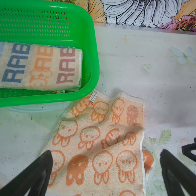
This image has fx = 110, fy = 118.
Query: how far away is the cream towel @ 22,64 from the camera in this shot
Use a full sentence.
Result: Seen from the camera, the cream towel @ 22,64 lies at a depth of 11.2 inches.
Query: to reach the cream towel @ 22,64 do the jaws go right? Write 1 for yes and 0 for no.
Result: 0
